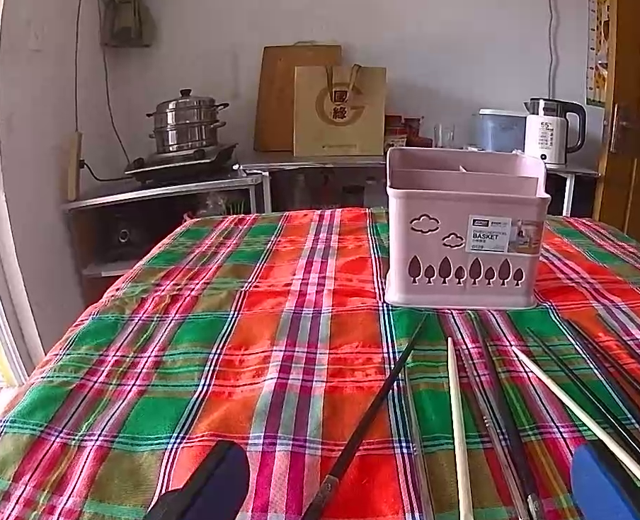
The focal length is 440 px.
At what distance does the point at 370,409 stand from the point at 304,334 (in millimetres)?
111

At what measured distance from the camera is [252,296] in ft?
1.40

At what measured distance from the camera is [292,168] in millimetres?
1294

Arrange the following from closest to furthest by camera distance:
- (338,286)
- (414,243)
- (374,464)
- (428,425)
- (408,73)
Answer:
1. (374,464)
2. (428,425)
3. (414,243)
4. (338,286)
5. (408,73)

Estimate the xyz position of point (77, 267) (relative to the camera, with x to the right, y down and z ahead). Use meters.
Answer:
(-0.900, -0.007, 1.427)

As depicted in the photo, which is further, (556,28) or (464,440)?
(556,28)

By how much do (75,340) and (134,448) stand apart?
0.18 meters

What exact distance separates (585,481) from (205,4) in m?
1.94

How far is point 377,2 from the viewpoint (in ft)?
5.04

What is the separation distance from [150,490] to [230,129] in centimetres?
167.1

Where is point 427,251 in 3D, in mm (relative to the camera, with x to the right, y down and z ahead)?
(95, -8, 378)

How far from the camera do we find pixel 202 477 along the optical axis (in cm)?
8.7

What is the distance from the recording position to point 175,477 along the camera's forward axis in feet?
0.69

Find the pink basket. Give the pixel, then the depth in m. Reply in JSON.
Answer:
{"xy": [461, 244], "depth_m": 0.371}

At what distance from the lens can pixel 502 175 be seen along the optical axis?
1.266ft

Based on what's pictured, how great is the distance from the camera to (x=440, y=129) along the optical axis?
155.3cm

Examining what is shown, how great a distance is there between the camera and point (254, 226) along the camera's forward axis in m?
0.69

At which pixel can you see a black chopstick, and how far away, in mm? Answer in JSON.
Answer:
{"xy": [360, 428], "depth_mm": 239}

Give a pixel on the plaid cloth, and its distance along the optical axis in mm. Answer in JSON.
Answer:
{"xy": [289, 281], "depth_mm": 457}
